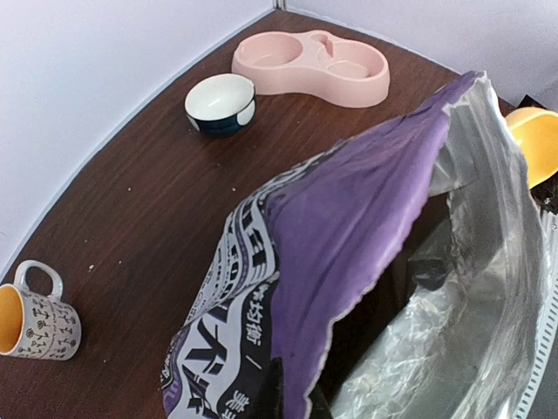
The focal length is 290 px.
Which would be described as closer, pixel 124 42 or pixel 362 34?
pixel 124 42

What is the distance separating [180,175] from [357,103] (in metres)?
0.319

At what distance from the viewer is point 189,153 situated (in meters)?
0.454

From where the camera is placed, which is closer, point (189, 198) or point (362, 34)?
point (189, 198)

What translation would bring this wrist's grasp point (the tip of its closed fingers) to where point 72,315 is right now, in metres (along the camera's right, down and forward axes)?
(-0.302, 0.083, 0.229)

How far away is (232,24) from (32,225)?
0.638 metres

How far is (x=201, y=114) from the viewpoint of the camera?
44.6 cm

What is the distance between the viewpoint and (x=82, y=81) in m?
0.392

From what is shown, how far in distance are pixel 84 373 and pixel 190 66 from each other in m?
0.614

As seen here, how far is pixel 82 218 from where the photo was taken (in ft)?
1.347

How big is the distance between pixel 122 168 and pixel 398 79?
0.547m

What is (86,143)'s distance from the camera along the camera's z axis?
0.464 m

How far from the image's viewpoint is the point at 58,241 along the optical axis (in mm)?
395

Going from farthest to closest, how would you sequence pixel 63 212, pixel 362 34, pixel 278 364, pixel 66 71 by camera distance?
pixel 362 34 > pixel 63 212 > pixel 66 71 > pixel 278 364

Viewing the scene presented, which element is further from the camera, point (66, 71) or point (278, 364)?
point (66, 71)

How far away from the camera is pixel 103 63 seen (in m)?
0.408

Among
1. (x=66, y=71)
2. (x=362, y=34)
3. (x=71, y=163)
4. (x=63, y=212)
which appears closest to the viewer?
(x=66, y=71)

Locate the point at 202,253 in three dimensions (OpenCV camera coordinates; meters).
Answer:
(-0.112, 0.047, 0.379)

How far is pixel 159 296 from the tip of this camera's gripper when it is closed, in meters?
0.316

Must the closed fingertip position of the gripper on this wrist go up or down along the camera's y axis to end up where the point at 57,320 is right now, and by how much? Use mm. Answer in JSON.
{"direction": "down", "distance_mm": 78}

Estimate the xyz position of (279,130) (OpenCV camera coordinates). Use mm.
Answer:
(-12, -143, 464)

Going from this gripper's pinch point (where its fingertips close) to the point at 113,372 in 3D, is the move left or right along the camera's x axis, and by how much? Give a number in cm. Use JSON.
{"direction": "left", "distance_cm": 23.3}

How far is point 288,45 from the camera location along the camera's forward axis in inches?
20.39

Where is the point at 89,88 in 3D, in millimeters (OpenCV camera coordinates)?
(-356, -234, 412)

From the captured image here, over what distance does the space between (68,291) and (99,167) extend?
0.750ft

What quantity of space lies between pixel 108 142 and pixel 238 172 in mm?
285

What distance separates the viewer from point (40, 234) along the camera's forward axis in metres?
0.404
